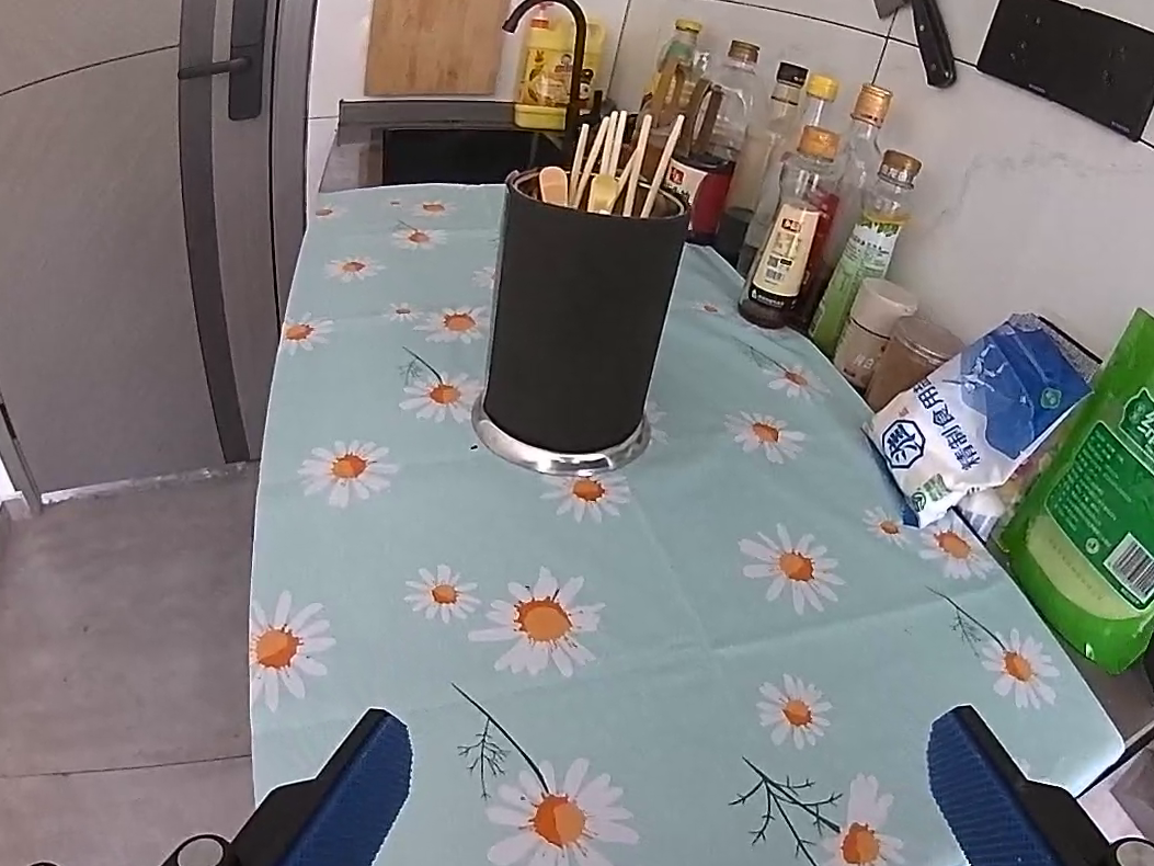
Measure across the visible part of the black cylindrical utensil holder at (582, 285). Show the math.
Real span ≈ 10.0 cm
Opposite edges: (493, 314), (660, 339)
Span in the image = √((660 - 493)² + (339 - 314)²) = 169 px
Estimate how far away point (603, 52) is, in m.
1.103
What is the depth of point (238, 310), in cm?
120.6
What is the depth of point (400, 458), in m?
0.395
